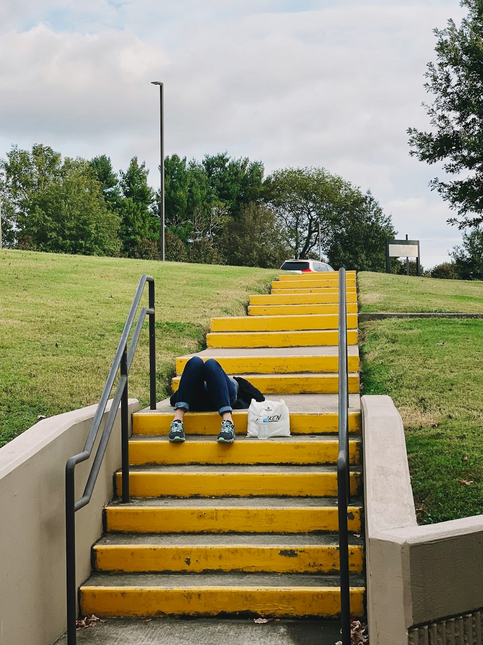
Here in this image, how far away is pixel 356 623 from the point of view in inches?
141

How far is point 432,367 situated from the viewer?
23.6ft

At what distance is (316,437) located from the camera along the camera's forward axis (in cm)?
496

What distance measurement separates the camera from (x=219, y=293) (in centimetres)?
1194

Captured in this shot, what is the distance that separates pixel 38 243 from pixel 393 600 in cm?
4163

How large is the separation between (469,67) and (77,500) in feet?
32.7

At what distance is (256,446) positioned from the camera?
15.7 ft

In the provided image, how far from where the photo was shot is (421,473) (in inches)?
192

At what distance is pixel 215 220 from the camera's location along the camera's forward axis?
53031 millimetres

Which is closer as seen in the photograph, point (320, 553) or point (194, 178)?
point (320, 553)

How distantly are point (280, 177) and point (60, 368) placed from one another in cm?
4949

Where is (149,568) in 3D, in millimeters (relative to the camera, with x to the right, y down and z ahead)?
(-578, 1549, 4039)

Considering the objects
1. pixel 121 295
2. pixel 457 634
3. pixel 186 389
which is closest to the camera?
pixel 457 634

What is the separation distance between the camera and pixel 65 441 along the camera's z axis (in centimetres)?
382

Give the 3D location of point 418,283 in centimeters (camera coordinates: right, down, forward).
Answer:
(434, -96, 1571)

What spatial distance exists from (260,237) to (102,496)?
44.2m

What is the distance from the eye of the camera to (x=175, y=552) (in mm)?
4016

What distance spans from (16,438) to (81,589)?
1032 mm

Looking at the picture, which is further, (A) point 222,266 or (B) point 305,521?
(A) point 222,266

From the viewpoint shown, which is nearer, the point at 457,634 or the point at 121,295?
the point at 457,634

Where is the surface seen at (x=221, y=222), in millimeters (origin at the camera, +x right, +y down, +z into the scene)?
(-1634, -8205, 52688)

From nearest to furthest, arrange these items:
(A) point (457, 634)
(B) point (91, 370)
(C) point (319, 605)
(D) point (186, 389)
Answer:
1. (A) point (457, 634)
2. (C) point (319, 605)
3. (D) point (186, 389)
4. (B) point (91, 370)

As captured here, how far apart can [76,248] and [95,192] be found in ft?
19.9
